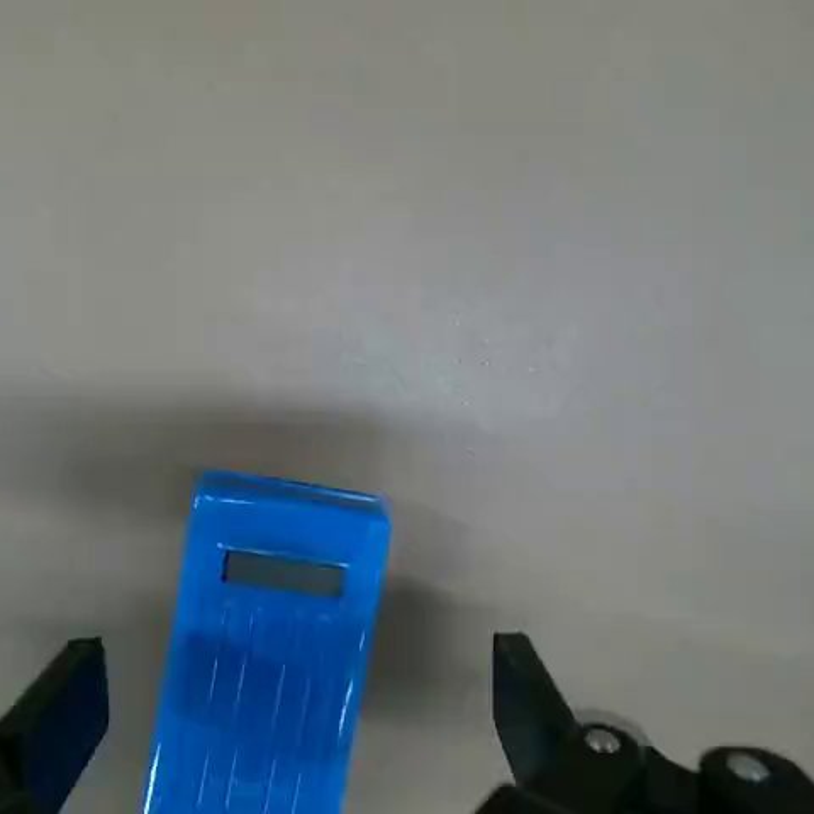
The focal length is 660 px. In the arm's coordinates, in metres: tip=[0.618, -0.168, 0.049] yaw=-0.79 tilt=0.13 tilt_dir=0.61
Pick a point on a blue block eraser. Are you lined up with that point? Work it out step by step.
Blue block eraser: at (272, 638)
Spot straight below the gripper: (307, 624)
Offset right in the picture ≈ -0.009 m
Offset up in the picture ≈ -0.004 m
Picture right, in the arm's axes = (cos(yaw), sin(yaw)) = (cos(-0.79), sin(-0.79)) = (0.704, -0.710)
Picture up, in the arm's axes = (-sin(yaw), cos(yaw)) = (0.710, 0.704)
Move = offset right × picture right + offset up × picture up = -0.009 × (0.704, -0.710) + (-0.004) × (0.710, 0.704) = (-0.009, 0.004) m
Goal = tip + move = (0.618, -0.168) + (-0.009, 0.004) = (0.609, -0.164) m
Length of the move = √((-0.009)² + 0.004²) = 0.010 m
Lined up (within 0.02 m)? 0.010 < 0.02, so yes
